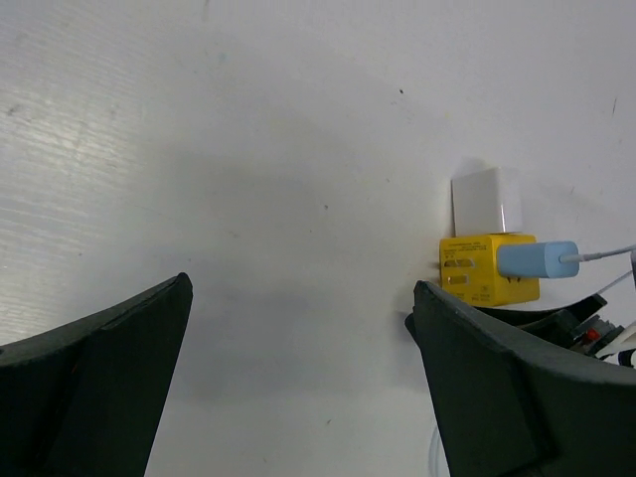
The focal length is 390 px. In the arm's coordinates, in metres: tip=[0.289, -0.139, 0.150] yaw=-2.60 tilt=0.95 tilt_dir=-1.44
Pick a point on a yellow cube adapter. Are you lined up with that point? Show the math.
Yellow cube adapter: pixel (471, 277)
Spot straight below the gripper: (211, 259)
Error right in the picture ~ 0.212 m
Error up in the picture ~ -0.019 m
Picture right, in the arm's axes = (cos(yaw), sin(yaw)) = (cos(-2.60), sin(-2.60)) = (-0.857, -0.516)
Picture up, in the arm's axes = (-sin(yaw), cos(yaw)) = (0.516, -0.857)
Move = error right * picture right + error up * picture up = 0.212 * (-0.857, -0.516) + (-0.019) * (0.516, -0.857) = (-0.191, -0.093) m
New position = tip + move = (0.289, -0.139) + (-0.191, -0.093) = (0.098, -0.232) m
Distance to move = sqrt((-0.191)**2 + (-0.093)**2) = 0.212 m
Lined up (within 0.02 m)? 0.212 >= 0.02, so no
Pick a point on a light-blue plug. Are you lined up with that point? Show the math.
Light-blue plug: pixel (529, 260)
Spot straight below the gripper: (211, 259)
Error right in the picture ~ 0.217 m
Error up in the picture ~ -0.001 m
Picture right, in the arm's axes = (cos(yaw), sin(yaw)) = (cos(-2.60), sin(-2.60)) = (-0.857, -0.516)
Picture up, in the arm's axes = (-sin(yaw), cos(yaw)) = (0.516, -0.857)
Move = error right * picture right + error up * picture up = 0.217 * (-0.857, -0.516) + (-0.001) * (0.516, -0.857) = (-0.186, -0.111) m
New position = tip + move = (0.289, -0.139) + (-0.186, -0.111) = (0.103, -0.250) m
Distance to move = sqrt((-0.186)**2 + (-0.111)**2) = 0.217 m
Lined up (within 0.02 m)? 0.217 >= 0.02, so no
